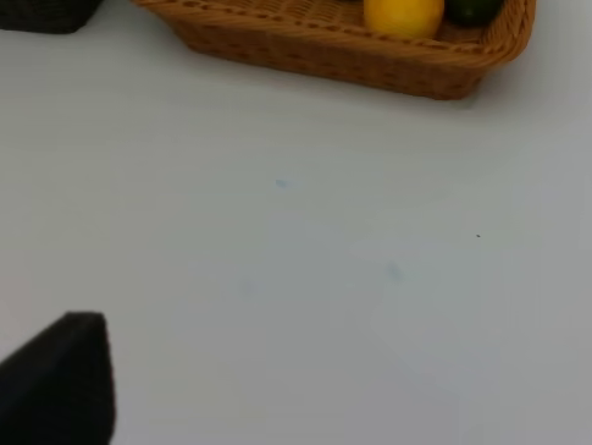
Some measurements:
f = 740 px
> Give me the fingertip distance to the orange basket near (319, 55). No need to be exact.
Distance is 447 mm.
